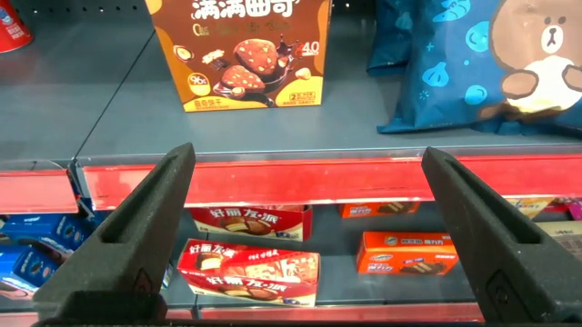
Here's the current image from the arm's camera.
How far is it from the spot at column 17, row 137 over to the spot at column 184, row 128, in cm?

15.4cm.

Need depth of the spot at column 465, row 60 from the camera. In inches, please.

8.5in.

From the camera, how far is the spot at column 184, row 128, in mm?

274mm.

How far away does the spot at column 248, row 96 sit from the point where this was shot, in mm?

280mm.

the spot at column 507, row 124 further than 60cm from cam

No.

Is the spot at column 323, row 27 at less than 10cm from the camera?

No.

